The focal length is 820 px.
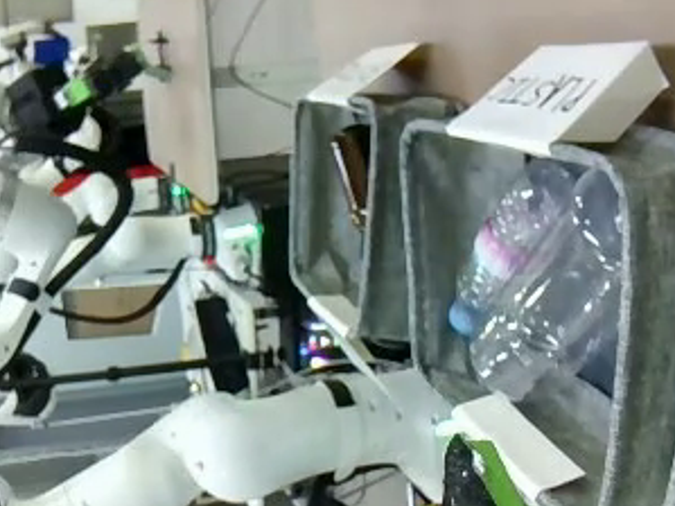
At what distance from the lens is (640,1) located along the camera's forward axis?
496 millimetres

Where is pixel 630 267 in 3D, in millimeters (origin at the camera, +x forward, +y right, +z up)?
(401, 150, -6)

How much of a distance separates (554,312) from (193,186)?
5.605 feet

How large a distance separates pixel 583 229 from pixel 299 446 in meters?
0.508

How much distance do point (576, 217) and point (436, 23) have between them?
0.310 meters

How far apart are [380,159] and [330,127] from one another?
0.845 feet

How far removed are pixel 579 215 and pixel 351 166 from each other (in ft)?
1.253

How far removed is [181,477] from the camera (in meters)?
0.898

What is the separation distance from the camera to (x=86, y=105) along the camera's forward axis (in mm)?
910

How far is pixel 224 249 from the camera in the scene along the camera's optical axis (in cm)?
206.2

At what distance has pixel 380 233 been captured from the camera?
72.3 cm

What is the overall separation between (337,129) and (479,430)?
1.505 ft

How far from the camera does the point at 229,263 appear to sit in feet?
6.720

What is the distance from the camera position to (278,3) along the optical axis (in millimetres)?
2422

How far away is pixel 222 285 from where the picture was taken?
214.2 centimetres

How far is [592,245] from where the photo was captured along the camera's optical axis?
0.534 m

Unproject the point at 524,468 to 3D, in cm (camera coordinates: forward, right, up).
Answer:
(53.5, 13.0, -14.3)

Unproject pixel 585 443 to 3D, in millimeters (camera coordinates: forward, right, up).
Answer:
(548, 176, -130)
